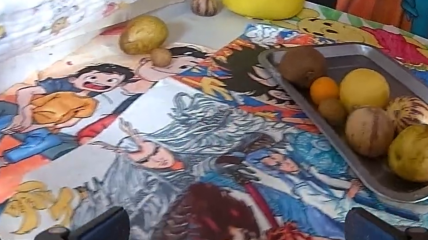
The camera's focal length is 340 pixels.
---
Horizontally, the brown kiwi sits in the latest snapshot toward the right.
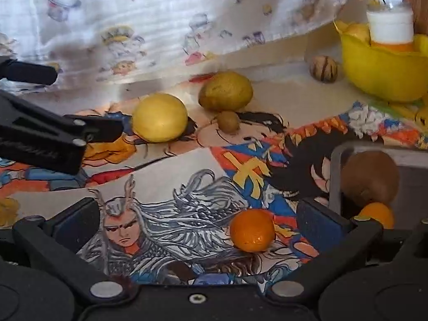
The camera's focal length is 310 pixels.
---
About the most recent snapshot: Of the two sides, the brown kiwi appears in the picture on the right.
